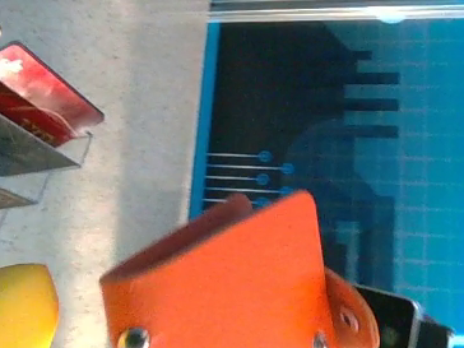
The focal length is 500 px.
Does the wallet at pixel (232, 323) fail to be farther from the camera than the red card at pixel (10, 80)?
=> yes
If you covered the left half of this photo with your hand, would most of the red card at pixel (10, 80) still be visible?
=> no
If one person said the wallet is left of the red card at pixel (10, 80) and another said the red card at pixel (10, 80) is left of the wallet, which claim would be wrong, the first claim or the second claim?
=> the first claim
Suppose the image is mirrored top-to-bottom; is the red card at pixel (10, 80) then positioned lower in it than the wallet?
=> yes
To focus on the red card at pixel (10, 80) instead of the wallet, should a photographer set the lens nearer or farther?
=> farther
